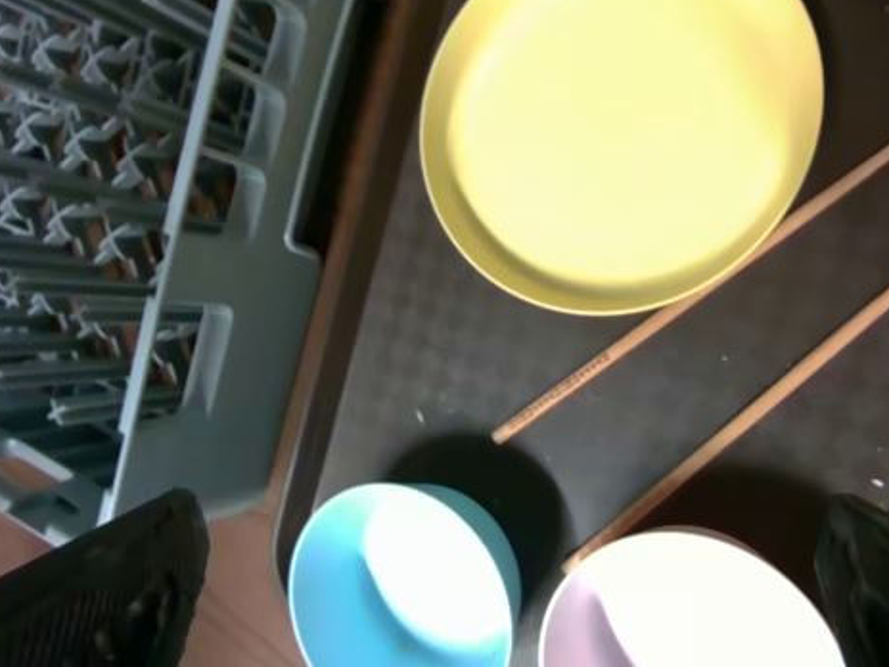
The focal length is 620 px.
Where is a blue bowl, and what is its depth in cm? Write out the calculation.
Position in the image: (405, 587)
Edges: (290, 575), (518, 575)
Size in pixels = 518 - 290 = 228 px
Physical size ≈ 11.6 cm
Distance from the camera = focal length · physical size / size in pixels = 620 · 11.6 / 228 = 31.5 cm
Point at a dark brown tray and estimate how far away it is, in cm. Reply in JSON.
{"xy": [435, 351], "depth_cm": 33.4}
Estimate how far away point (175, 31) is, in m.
0.37
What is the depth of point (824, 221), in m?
0.27
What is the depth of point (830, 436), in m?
0.27
